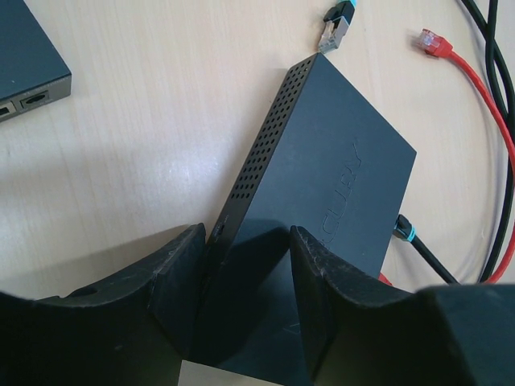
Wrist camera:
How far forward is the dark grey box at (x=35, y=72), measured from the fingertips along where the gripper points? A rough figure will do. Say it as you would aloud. Nine millimetres
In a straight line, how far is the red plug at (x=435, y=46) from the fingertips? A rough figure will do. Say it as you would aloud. Two hundred twenty-three millimetres
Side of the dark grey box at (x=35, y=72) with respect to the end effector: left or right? Left
